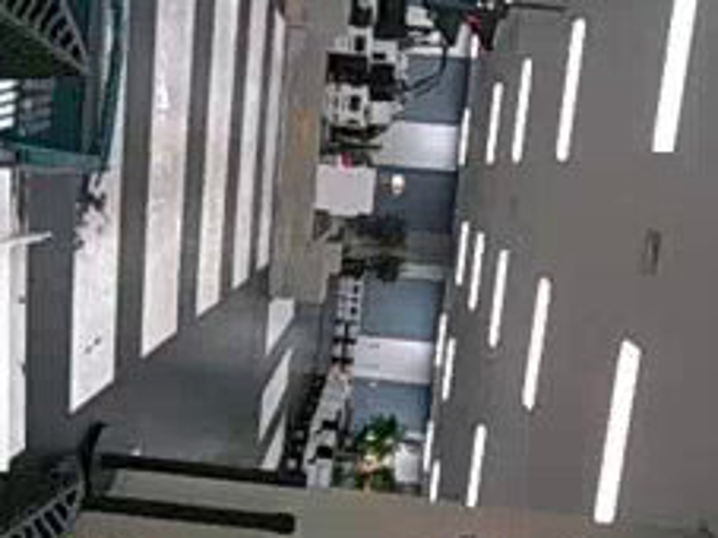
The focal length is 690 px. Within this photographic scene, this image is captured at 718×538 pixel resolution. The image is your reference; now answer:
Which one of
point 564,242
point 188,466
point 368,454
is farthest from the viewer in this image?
point 368,454

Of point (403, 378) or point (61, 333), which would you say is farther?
point (403, 378)

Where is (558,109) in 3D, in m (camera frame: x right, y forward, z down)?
(1.998, 6.959, -1.609)

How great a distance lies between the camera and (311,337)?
11472mm

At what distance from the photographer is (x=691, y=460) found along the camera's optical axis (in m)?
3.338

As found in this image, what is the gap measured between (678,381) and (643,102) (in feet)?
6.463

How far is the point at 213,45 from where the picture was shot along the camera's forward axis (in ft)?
13.057

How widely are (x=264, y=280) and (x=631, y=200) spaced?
3309mm

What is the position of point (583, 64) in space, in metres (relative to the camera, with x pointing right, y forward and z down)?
(2.002, 6.185, -1.827)

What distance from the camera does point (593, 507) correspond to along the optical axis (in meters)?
4.594

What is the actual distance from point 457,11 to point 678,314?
383.7cm

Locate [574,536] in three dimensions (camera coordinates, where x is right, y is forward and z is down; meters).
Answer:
(0.917, 2.935, 1.145)

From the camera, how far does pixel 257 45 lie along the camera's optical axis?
5.211 metres

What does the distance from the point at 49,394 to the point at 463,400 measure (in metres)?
8.751

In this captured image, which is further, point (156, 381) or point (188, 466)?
point (156, 381)

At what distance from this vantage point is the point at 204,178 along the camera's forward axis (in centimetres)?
404.4

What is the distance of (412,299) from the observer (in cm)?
1534.0

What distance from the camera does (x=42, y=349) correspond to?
2.297m

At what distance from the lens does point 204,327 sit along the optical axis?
4.376m

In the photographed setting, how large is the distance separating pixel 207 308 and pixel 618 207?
2.911 meters

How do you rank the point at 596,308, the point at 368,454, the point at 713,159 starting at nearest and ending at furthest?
the point at 713,159 < the point at 596,308 < the point at 368,454

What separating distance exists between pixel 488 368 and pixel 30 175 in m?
7.589

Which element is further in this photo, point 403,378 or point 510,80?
point 403,378
